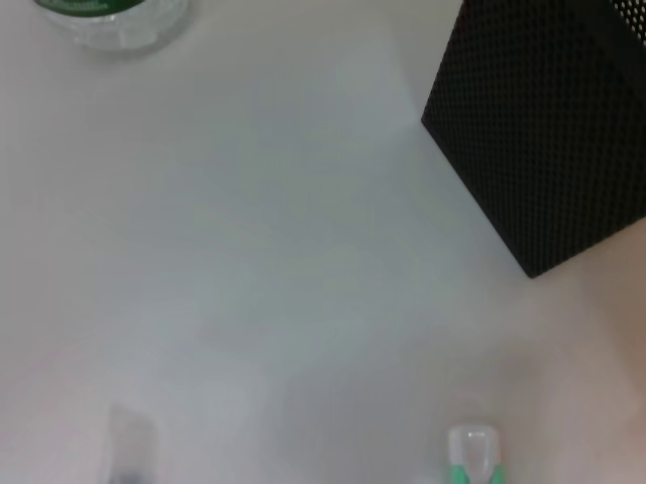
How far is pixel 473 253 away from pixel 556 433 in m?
0.06

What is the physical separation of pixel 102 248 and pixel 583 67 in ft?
0.53

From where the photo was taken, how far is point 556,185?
0.538ft

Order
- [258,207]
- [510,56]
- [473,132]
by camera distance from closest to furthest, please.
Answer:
[510,56]
[473,132]
[258,207]

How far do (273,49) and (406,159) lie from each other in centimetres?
6.6

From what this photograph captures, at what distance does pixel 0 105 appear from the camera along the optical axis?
226 millimetres

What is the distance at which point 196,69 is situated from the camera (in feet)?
0.76

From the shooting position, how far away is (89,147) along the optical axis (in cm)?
22.2

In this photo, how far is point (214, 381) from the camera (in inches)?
7.96

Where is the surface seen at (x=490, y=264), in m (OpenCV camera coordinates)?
(0.056, 0.007, 0.212)

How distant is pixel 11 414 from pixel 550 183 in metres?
0.18

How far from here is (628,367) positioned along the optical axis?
0.20 m

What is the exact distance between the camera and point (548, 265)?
7.59 inches

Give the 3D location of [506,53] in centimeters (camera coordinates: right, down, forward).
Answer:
(4.4, -4.7, 15.3)

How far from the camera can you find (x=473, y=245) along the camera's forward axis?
214 mm

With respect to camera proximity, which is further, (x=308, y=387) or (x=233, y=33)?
(x=233, y=33)

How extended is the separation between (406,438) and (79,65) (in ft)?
0.58

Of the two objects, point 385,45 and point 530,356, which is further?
point 385,45

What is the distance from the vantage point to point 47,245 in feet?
0.70

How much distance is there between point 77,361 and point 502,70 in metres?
0.16

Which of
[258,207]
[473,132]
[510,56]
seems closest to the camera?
[510,56]

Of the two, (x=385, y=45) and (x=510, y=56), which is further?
(x=385, y=45)

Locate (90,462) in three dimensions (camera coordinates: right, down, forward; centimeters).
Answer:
(-7.6, 7.0, 19.6)
